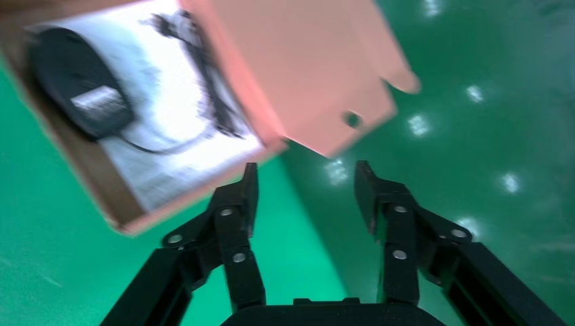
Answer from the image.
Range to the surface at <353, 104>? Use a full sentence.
The range from the camera to the surface at <353, 104> is 0.386 meters.
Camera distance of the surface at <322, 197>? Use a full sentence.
The surface at <322, 197> is at a depth of 0.410 meters.
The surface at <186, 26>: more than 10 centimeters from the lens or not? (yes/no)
Yes.
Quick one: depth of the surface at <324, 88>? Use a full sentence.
Seen from the camera, the surface at <324, 88> lies at a depth of 0.372 meters.
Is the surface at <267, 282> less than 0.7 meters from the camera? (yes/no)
Yes.
